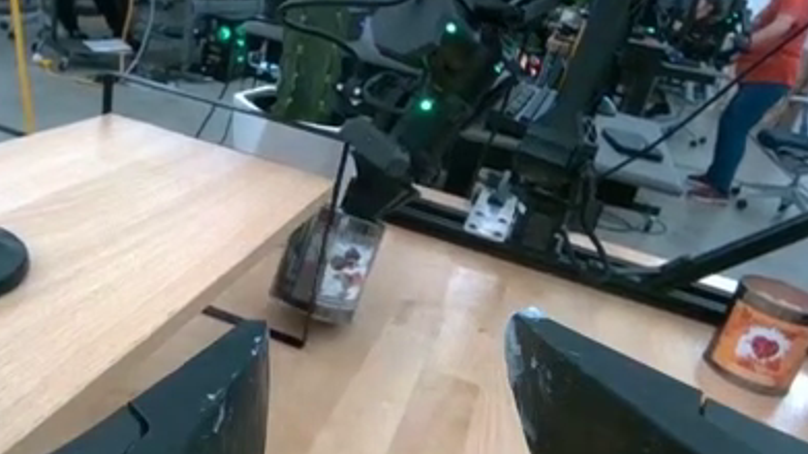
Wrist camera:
(1) If I add a logo on one half, which half keeps it off the orange-filled jar, left or right?
Solution: left
(2) When adding a border on one side to centre the orange-filled jar, which side is left without a border, right or left?
Solution: left
